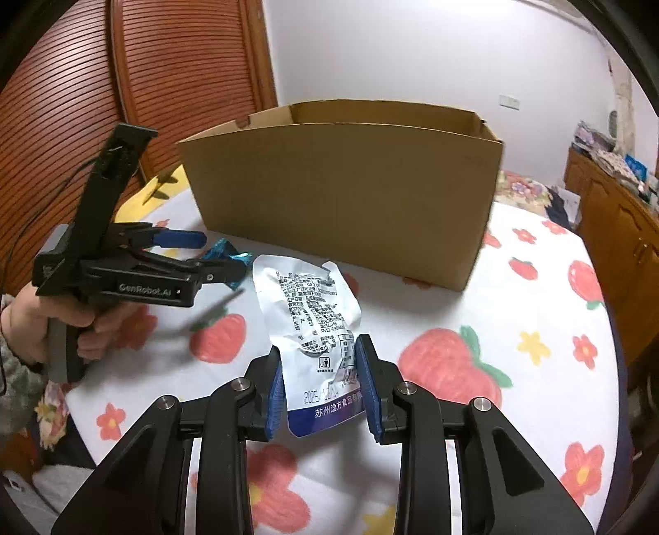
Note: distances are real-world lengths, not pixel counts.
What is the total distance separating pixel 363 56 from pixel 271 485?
2202 millimetres

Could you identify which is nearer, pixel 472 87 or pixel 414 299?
pixel 414 299

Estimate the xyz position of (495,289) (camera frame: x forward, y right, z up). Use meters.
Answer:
(0.182, 0.148, -0.014)

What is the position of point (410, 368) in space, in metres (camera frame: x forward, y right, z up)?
(0.144, 0.055, -0.061)

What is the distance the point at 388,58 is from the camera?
4.376ft

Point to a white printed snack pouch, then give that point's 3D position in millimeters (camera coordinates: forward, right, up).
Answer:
[309, 313], at (112, -6, -18)

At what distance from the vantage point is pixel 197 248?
25.4 centimetres

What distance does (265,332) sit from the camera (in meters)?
0.18

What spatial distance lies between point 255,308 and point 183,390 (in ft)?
0.28

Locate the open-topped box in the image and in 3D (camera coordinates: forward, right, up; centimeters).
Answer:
[338, 198], at (18.1, 1.1, 5.5)

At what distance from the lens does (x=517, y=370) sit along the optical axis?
0.13 meters

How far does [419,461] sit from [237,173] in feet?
0.77

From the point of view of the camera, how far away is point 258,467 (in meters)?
0.11

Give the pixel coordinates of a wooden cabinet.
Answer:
(618, 231)

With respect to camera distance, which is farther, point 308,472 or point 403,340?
point 403,340

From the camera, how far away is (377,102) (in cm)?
30.3

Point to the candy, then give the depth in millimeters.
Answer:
[223, 249], 239 millimeters

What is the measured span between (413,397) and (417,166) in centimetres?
12.6

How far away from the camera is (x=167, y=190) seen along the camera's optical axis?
64.5cm

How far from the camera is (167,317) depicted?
195 millimetres

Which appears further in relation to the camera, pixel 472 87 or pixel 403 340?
pixel 472 87
